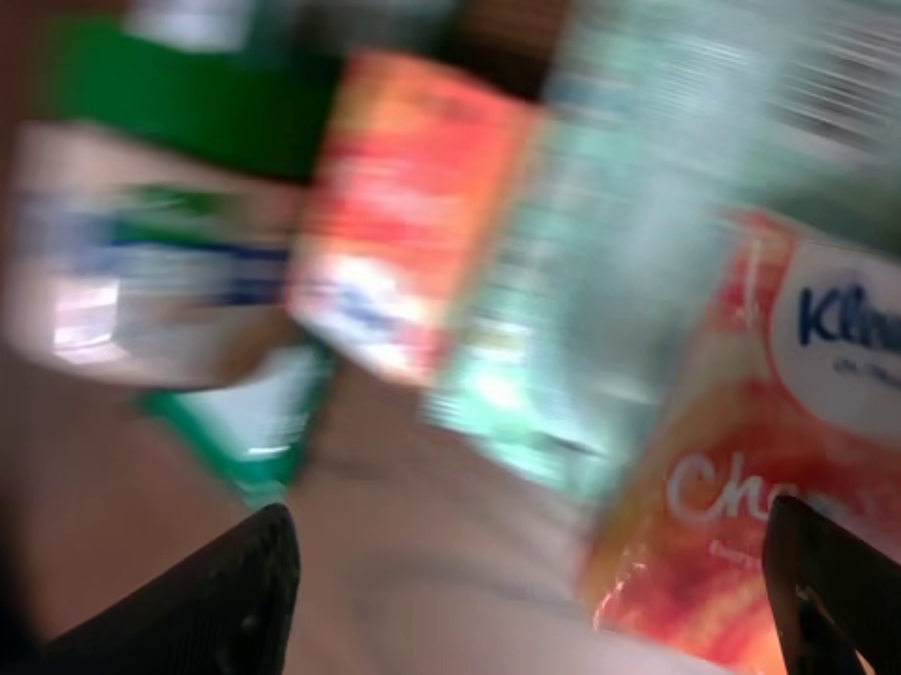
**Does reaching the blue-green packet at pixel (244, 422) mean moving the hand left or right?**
left

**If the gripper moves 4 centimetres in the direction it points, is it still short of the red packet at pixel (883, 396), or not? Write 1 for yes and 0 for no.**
0

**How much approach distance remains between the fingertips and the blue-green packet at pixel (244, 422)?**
10.3 centimetres

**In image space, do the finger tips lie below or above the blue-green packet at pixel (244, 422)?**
below

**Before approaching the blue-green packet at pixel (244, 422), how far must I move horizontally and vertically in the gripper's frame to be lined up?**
left by 9.4 centimetres; down by 4.2 centimetres

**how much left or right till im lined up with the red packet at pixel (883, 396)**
right by 6.2 centimetres

